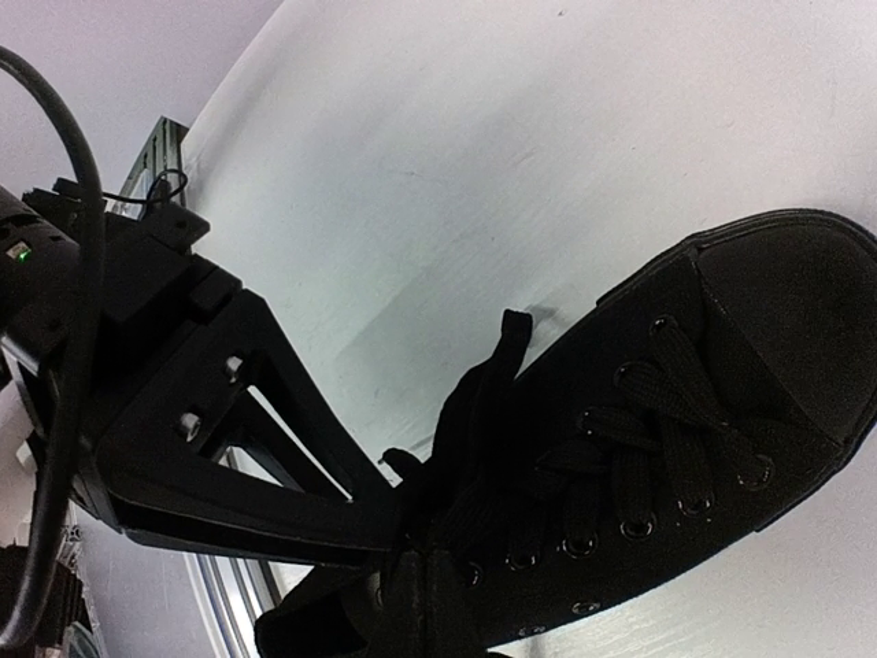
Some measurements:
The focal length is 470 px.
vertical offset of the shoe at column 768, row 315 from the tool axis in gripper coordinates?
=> It's 4.6 centimeters up.
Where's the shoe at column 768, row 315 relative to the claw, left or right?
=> I'm going with right.
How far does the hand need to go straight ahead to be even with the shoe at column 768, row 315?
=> 2.9 centimeters from the fingertips.
